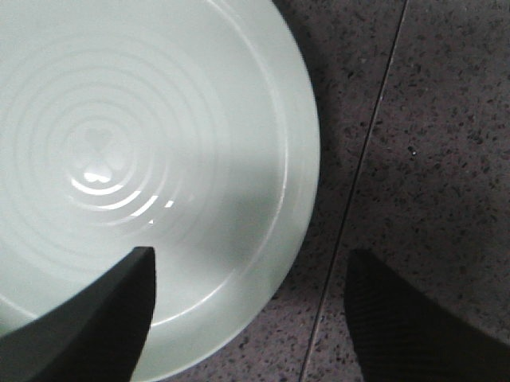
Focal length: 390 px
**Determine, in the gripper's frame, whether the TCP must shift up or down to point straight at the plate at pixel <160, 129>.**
You'd move up.

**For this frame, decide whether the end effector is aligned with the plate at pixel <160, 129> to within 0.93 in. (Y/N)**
N

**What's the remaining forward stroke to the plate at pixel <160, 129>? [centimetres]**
5.5 cm in the pointing direction.

